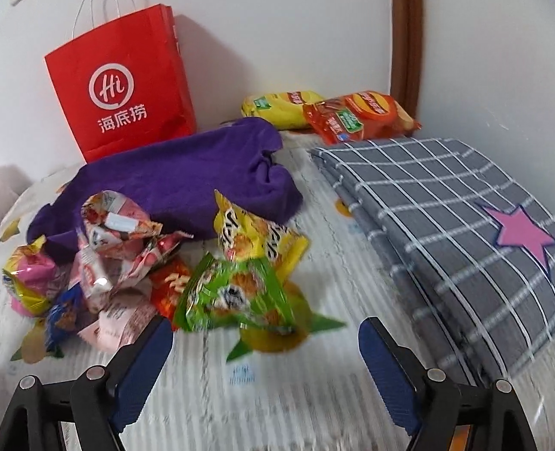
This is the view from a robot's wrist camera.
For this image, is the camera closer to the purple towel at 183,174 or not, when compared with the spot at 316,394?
no
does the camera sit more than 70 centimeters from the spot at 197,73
no
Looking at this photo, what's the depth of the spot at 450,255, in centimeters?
17.7 centimeters
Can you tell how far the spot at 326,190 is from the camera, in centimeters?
30.2 centimeters
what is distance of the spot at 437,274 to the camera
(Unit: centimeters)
16.5 centimeters
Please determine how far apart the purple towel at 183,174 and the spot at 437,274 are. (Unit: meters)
0.329 meters
